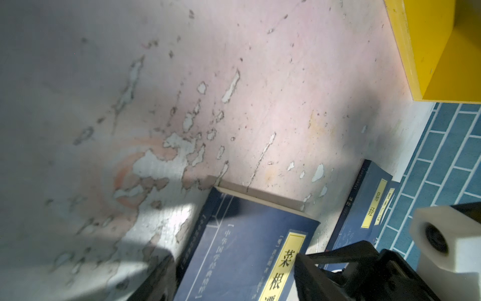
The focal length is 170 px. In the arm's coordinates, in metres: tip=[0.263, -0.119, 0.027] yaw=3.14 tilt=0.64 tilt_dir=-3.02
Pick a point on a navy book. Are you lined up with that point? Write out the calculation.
Navy book: at (249, 236)
Going straight down, the gripper lands at: (224, 252)
Offset right in the image ≈ 0.019 m
Offset up in the image ≈ 0.001 m
Image right, in the arm's axes = (cos(yaw), sin(yaw)) = (cos(3.14), sin(3.14)) = (-1.000, 0.002)
Image up, in the arm's axes = (-sin(yaw), cos(yaw)) = (-0.002, -1.000)
Move = offset right × image right + offset up × image up = 0.019 × (-1.000, 0.002) + 0.001 × (-0.002, -1.000) = (-0.019, -0.001) m
New position = tip + move = (0.263, -0.119) + (-0.019, -0.001) = (0.244, -0.120) m
Length of the move = √((-0.019)² + (-0.001)²) = 0.019 m
Lined up (within 0.02 m)? 0.019 < 0.02, so yes
